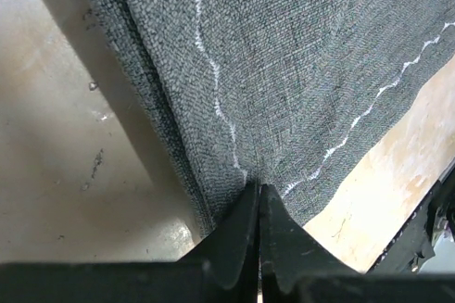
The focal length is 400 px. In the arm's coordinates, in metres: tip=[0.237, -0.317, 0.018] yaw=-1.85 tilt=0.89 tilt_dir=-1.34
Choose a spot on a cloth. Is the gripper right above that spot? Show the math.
Cloth: pixel (284, 26)
Going straight down, the gripper lands at: (246, 187)
Offset right in the image ≈ 0.006 m
Offset up in the image ≈ 0.061 m
Image right, in the arm's axes = (cos(yaw), sin(yaw)) = (cos(-1.85), sin(-1.85)) = (-0.276, -0.961)
Image up, in the arm's axes = (-sin(yaw), cos(yaw)) = (0.961, -0.276)
Move = offset right · image right + offset up · image up = 0.006 · (-0.276, -0.961) + 0.061 · (0.961, -0.276) = (0.057, -0.023) m
Target = tip + move = (0.237, -0.317) + (0.057, -0.023) = (0.294, -0.340) m
Length of the move = √(0.057² + (-0.023)²) = 0.061 m
Lined up (within 0.02 m)? 0.061 ≥ 0.02, so no
